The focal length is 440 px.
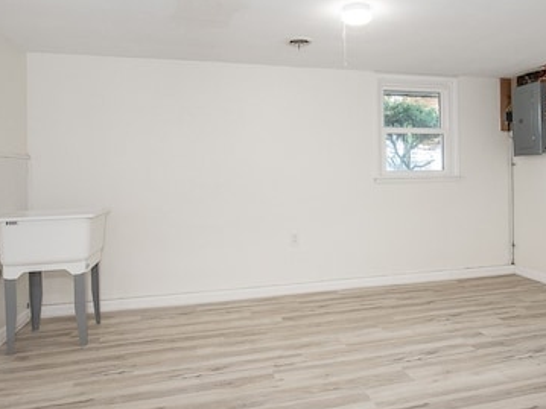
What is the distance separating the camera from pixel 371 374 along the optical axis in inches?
98.3

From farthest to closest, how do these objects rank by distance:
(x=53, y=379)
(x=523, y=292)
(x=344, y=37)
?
(x=523, y=292), (x=344, y=37), (x=53, y=379)

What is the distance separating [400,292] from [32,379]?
291 cm

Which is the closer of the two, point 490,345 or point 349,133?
point 490,345

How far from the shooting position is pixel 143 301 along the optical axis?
4.05 m

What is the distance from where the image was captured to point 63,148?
3.92 meters

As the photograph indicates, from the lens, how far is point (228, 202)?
163 inches

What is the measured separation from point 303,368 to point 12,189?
99.7 inches

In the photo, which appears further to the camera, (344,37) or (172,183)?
(172,183)

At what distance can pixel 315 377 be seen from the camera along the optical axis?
8.24 ft

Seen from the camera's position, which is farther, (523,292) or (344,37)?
(523,292)

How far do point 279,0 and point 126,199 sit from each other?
223 centimetres

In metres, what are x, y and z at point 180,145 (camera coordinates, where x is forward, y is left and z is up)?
(4.04, 0.79, 0.53)

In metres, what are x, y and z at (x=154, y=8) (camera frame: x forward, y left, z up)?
(2.75, 0.70, 1.19)

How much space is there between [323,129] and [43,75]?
239 centimetres

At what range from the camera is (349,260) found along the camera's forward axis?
4362 mm

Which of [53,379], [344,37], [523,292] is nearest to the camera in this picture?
[53,379]

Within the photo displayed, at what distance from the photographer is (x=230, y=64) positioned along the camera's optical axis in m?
4.06

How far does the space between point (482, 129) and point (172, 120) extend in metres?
3.20

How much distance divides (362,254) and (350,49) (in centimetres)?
198

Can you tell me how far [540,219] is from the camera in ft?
13.9

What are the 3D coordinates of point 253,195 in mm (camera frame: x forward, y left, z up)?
(4176, 160, 89)

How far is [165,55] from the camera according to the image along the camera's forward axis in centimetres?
384
